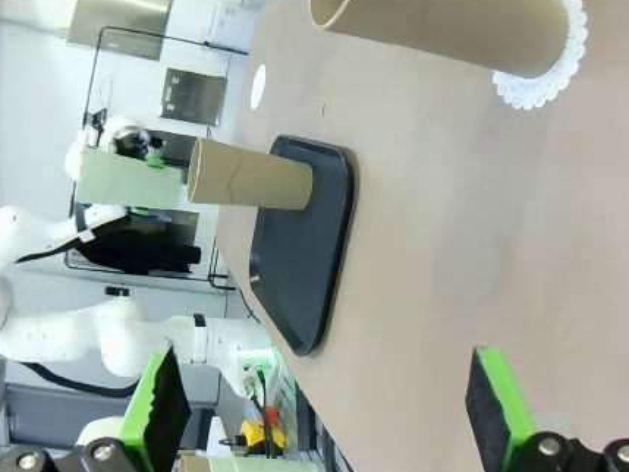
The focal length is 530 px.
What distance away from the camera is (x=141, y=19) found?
13.038 feet

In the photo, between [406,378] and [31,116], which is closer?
[406,378]

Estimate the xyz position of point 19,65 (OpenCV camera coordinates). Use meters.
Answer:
(-2.383, -1.353, 3.679)

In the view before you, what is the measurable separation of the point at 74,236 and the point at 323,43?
0.727m

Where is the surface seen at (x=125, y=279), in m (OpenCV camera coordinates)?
(-1.614, 0.377, 4.343)

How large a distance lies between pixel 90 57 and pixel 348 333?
410.5 cm

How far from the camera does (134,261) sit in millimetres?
4306

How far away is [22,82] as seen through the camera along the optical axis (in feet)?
12.204

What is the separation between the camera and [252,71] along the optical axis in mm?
1171

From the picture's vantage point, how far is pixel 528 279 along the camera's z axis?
331 millimetres

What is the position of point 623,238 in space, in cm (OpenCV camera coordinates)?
(17.1, 0.3, 26.0)

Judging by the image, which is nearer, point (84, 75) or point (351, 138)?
point (351, 138)

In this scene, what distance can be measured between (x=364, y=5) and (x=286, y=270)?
1.743 feet

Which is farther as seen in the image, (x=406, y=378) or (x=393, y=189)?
(x=393, y=189)

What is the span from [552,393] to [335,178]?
39.1 centimetres

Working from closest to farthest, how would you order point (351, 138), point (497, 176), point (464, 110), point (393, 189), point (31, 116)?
1. point (497, 176)
2. point (464, 110)
3. point (393, 189)
4. point (351, 138)
5. point (31, 116)

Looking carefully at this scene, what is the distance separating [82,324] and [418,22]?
3.318 ft

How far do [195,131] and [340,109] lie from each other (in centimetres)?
386.2

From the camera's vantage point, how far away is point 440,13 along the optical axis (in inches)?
10.89

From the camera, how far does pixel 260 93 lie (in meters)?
1.062

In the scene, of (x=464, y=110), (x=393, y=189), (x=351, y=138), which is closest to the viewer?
(x=464, y=110)

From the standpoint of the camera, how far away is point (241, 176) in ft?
2.187

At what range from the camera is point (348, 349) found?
1.846 feet
